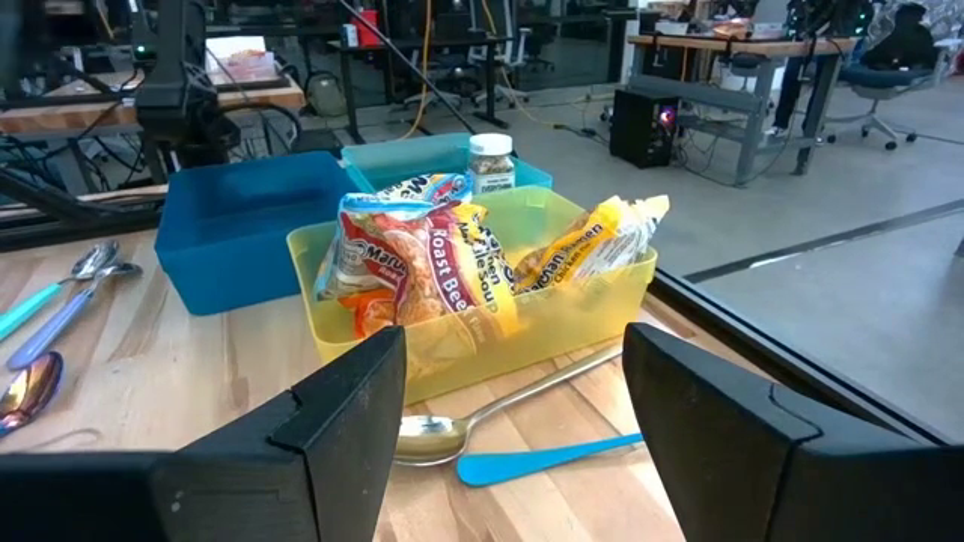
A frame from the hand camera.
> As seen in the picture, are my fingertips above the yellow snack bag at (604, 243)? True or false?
false
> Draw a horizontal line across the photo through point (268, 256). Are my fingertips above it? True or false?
false
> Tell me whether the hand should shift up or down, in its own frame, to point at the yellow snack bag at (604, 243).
down
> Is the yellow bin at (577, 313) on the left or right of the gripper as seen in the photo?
right
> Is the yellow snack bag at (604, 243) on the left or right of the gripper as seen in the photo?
right
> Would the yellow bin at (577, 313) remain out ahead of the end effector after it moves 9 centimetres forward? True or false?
true
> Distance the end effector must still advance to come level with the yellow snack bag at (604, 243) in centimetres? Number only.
21.9
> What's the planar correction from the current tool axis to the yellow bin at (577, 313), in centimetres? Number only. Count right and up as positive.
(5.8, -9.6)
